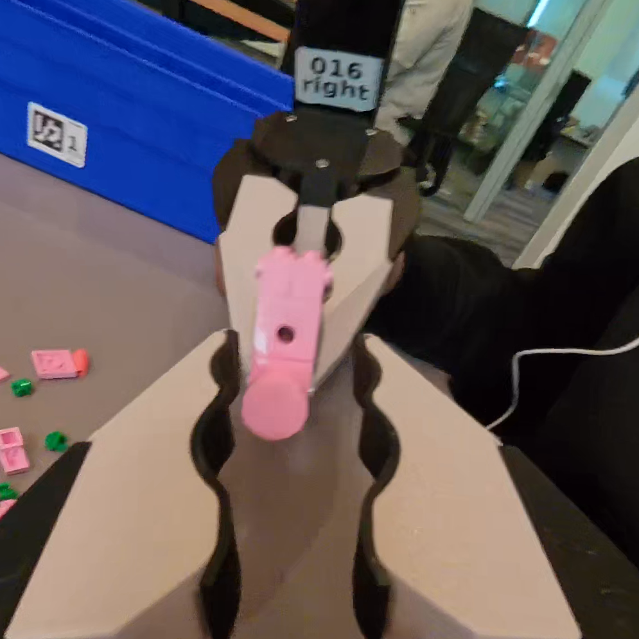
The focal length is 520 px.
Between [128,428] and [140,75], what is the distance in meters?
0.316

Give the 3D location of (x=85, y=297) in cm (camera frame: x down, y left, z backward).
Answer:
(-1.0, 13.3, -29.3)

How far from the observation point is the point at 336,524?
0.224 metres

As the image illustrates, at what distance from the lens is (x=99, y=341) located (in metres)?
0.265

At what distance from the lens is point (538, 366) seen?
1.147 ft

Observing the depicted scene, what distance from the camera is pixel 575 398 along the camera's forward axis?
286 millimetres

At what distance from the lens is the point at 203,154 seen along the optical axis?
0.372 m

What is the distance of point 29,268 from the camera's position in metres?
0.294

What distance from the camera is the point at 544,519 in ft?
0.252

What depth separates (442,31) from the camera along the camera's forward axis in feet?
5.526

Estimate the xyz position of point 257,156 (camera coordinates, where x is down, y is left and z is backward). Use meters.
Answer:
(-0.071, 0.029, -0.248)

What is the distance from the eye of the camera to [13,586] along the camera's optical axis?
63 mm

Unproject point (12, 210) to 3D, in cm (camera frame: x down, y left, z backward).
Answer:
(-6.6, 19.7, -33.8)
